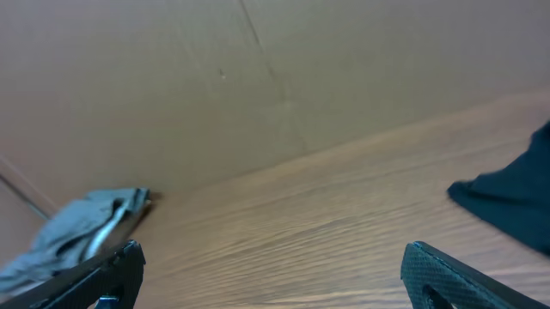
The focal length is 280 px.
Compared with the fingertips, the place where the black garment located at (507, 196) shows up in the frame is higher.
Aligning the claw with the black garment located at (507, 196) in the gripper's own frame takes 26.2 cm to the right and 10.1 cm down.
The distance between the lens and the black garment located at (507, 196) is 30.9 cm.
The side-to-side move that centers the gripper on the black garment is 26.2 cm to the right.
